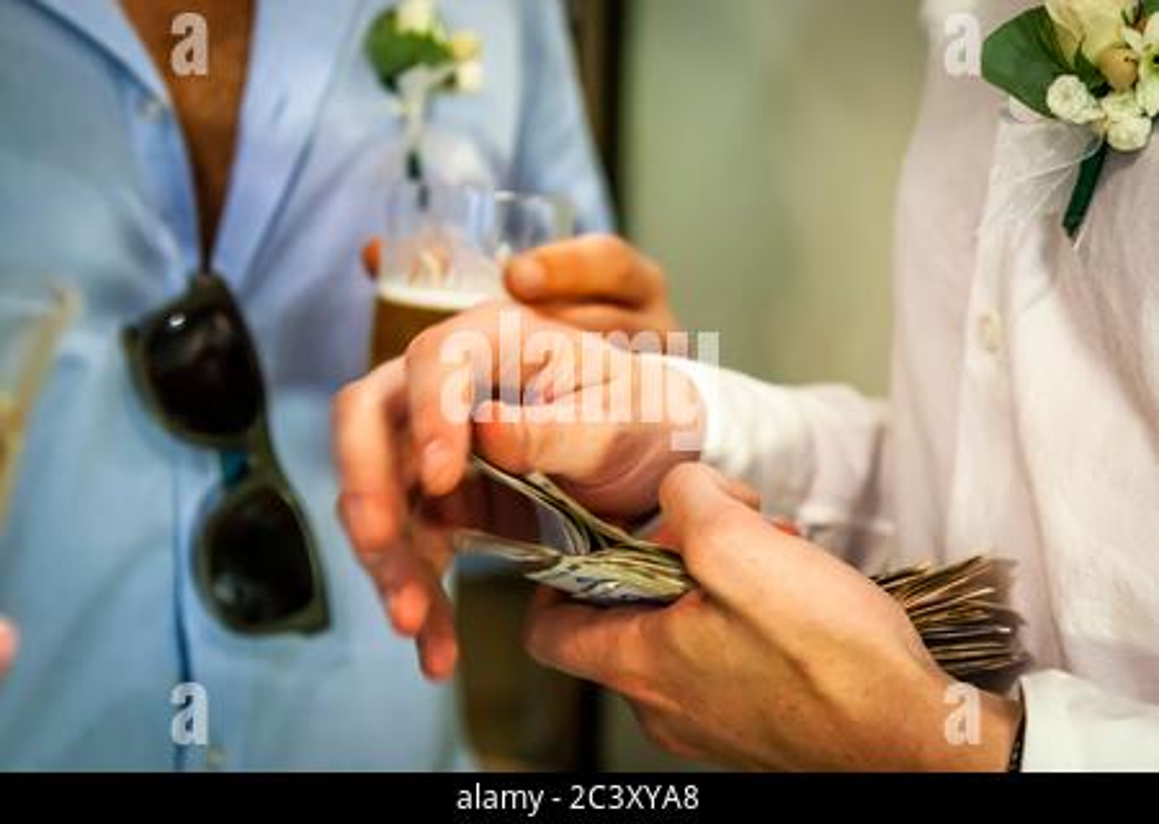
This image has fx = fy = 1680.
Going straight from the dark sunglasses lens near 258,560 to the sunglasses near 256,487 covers 0.025 m.
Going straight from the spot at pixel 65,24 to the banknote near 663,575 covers 0.247 m.
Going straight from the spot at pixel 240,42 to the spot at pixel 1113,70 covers 0.264 m.
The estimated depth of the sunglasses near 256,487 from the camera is 0.582 m.
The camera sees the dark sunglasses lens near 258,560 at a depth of 0.581 m.
